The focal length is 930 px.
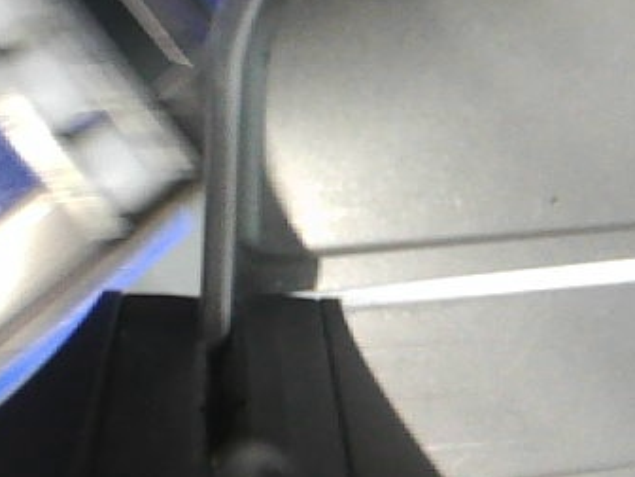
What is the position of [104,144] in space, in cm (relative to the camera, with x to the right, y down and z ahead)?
(-7.0, -3.1, 30.4)

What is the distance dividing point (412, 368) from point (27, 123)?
0.178 meters

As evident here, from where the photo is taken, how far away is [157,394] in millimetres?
97

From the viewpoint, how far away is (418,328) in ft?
0.548

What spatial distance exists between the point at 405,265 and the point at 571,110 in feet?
0.127

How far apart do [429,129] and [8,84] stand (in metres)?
0.187

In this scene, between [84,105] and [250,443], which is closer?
[250,443]

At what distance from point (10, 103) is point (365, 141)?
183 mm

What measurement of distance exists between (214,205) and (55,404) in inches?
1.71

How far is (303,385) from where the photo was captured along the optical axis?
0.329ft

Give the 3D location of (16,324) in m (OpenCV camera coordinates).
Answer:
(-0.098, 0.028, 0.299)

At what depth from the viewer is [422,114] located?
153mm

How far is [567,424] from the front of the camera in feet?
0.608

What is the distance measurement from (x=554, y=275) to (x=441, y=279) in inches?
0.85

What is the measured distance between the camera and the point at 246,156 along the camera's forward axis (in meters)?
0.138

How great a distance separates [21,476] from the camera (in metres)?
0.078

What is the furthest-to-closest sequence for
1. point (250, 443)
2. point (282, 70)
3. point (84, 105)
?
1. point (84, 105)
2. point (282, 70)
3. point (250, 443)

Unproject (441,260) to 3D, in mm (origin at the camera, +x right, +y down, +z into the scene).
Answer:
(21, 3, 162)

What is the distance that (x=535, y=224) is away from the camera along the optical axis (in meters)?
0.167

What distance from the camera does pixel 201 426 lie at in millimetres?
94

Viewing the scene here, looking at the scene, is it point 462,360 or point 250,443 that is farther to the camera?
point 462,360

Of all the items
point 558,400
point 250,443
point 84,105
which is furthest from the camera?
point 84,105

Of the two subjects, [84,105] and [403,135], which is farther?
[84,105]
